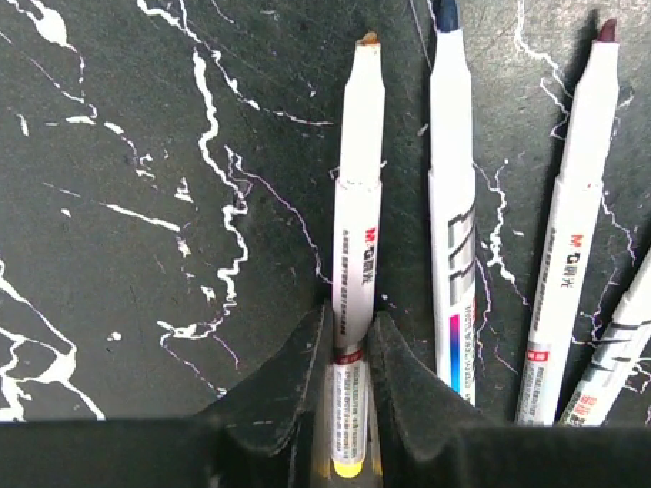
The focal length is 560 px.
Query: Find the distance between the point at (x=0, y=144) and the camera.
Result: 5.0 in.
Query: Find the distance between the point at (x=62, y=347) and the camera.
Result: 6.3 in.
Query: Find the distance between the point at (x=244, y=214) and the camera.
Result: 5.2 in.
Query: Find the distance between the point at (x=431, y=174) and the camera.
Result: 4.7 in.
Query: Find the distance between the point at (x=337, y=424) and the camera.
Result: 6.3 in.
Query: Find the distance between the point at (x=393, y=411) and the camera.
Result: 3.1 in.
